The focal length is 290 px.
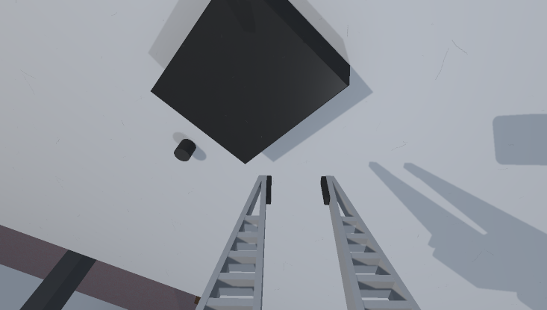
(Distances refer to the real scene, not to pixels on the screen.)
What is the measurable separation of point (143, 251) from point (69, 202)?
0.126 m

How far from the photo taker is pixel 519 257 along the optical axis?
286 mm

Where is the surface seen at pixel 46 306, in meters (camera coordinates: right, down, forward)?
(-0.916, 0.610, 1.202)

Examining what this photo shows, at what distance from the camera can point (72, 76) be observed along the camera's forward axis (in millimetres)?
254

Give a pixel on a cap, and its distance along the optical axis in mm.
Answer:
[185,150], 265 mm

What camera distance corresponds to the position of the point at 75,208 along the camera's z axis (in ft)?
1.349

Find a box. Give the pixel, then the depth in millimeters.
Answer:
(251, 67), 181 millimeters

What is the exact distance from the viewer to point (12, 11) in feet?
0.733

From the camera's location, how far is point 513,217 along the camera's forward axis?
0.254m

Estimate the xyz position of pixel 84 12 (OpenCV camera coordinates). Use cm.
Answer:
(-13.7, -10.4, 21.1)

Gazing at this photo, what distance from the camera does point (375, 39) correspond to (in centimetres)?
18.2

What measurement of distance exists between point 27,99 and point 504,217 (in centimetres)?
45.3

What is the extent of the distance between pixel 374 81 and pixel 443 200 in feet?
0.437

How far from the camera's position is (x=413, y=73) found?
0.627 feet

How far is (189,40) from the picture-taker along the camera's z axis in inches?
6.98

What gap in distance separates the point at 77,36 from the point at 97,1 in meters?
0.040
